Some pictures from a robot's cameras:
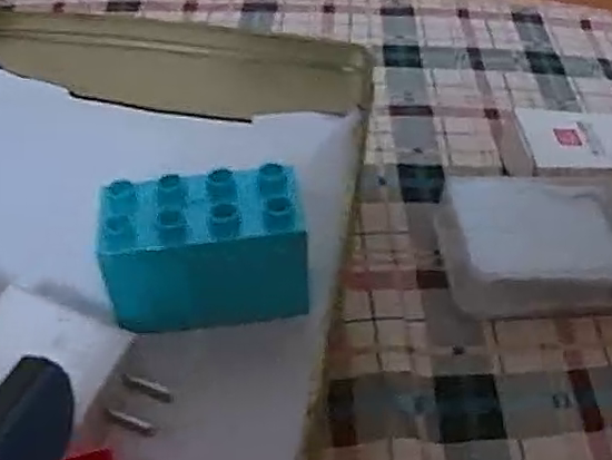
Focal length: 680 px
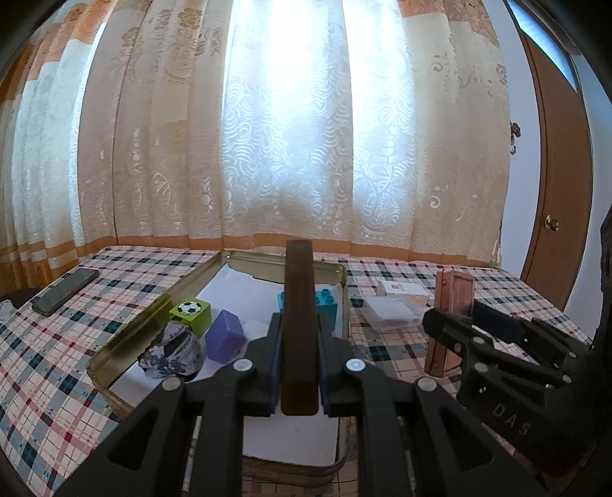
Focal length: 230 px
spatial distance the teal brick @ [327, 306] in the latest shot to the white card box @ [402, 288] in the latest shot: 15.9 cm
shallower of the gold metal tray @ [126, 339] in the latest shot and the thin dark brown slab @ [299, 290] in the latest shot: the thin dark brown slab
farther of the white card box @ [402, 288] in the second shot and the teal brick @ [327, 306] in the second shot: the white card box
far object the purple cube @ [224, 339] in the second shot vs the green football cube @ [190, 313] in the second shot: the green football cube
